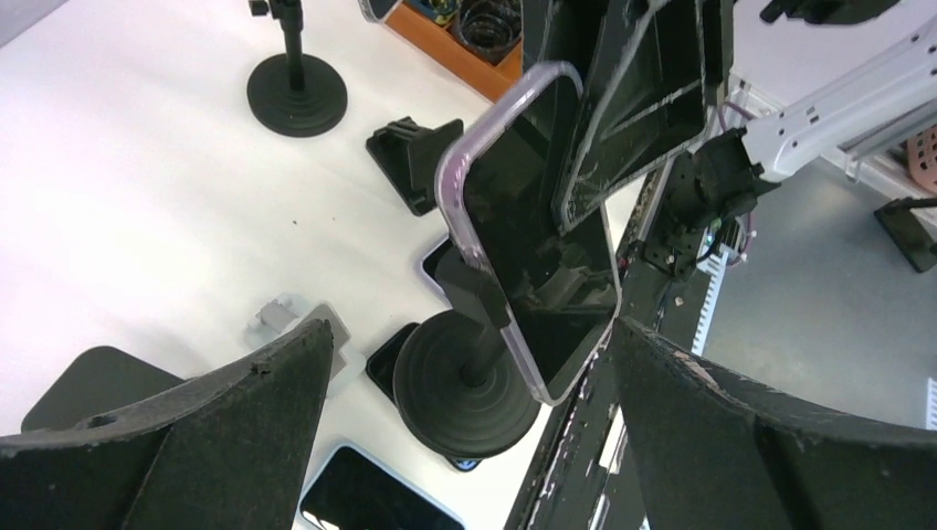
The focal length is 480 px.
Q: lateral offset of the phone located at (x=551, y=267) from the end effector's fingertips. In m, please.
0.033 m right
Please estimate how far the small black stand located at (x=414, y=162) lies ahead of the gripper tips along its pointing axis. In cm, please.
about 31.3 cm
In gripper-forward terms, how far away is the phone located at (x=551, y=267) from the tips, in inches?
about 1.7 in
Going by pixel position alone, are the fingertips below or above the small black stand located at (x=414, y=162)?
below
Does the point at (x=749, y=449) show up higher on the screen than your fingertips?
no
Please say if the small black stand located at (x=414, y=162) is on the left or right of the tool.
left
